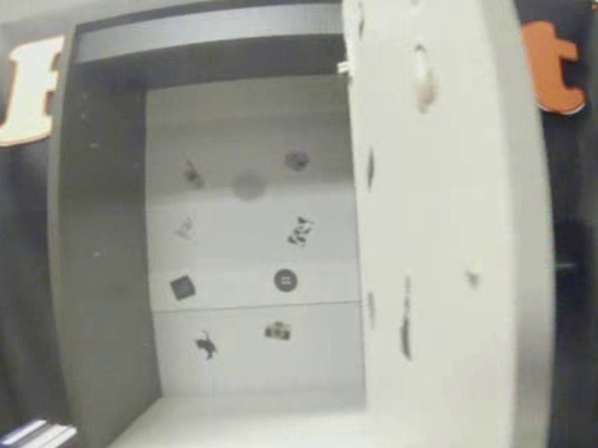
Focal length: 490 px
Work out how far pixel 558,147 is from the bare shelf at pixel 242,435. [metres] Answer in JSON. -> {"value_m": 0.930}
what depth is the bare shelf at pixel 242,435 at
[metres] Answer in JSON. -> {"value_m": 0.558}
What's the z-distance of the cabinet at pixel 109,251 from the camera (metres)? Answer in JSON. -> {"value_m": 0.642}
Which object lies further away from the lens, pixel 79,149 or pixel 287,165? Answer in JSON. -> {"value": "pixel 287,165"}
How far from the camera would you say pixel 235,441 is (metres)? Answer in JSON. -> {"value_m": 0.536}
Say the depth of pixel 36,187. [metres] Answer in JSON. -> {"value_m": 0.968}
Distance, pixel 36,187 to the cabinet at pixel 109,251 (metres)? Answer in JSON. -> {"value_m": 0.478}
